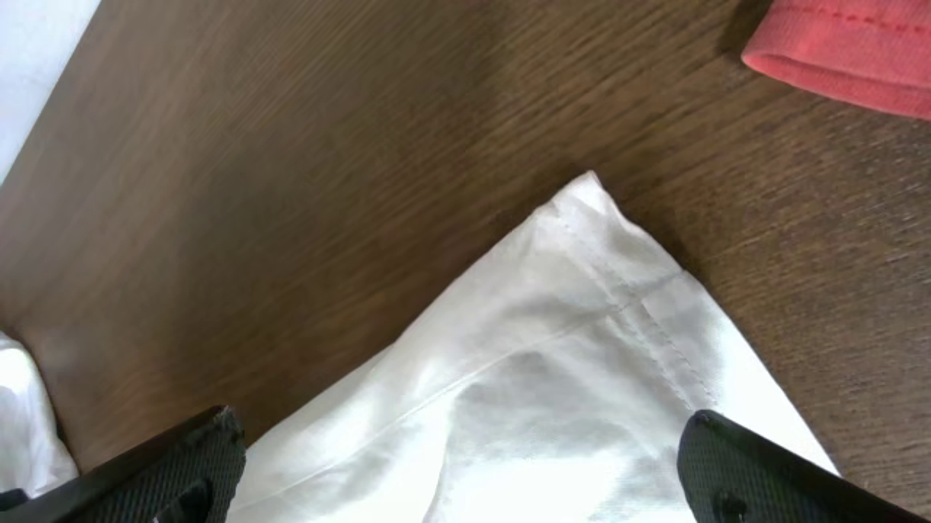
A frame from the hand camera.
For the TCP to aim directly at the red garment at (845,48), the required in-plane correction is 8 cm right and 7 cm up.
The distance separating the white cloth at (509,419) from the fingertips is 6 cm.
In the pointing direction, the distance still to close between the jaws and the red garment at (845,48) is 3 cm.
